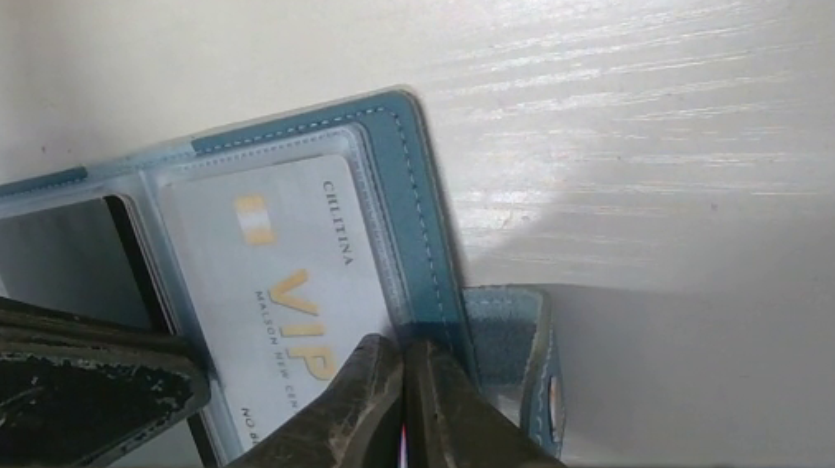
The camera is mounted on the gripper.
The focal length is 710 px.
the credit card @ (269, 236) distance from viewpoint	16.3 centimetres.
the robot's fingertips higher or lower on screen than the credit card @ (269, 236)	Lower.
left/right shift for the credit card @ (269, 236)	Left: 3.1 centimetres.
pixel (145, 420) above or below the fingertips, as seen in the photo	Below.
